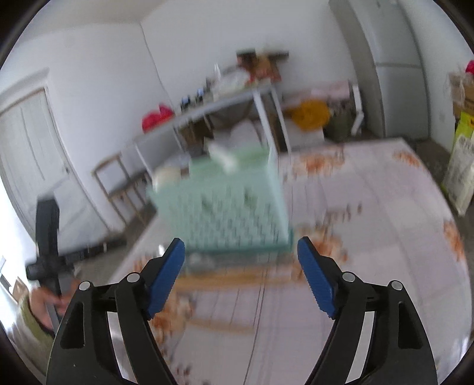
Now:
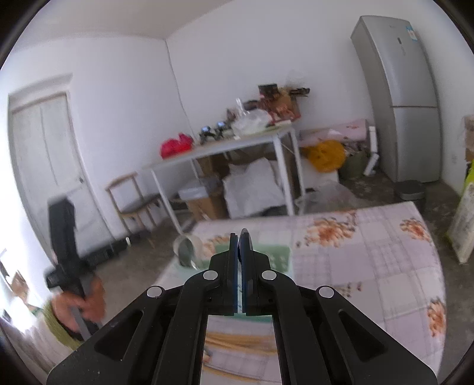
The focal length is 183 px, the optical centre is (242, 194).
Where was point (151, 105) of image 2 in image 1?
[129, 85]
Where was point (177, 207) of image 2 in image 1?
hidden
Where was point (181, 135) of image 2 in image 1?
[161, 107]
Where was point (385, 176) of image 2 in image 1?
[372, 134]
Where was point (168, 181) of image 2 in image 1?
[152, 154]
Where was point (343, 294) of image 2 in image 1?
[343, 219]
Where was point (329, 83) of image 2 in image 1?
[309, 47]
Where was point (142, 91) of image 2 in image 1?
[120, 73]
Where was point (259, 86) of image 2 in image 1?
[237, 54]
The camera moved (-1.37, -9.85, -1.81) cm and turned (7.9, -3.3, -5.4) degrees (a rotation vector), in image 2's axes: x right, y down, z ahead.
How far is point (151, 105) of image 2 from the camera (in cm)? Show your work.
Match in image 1: (129, 85)
Lens distortion: too large to triangulate
Estimated depth ≈ 200.3 cm
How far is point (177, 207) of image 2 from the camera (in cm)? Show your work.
Match in image 1: hidden, so can't triangulate
Estimated depth ≈ 215.0 cm
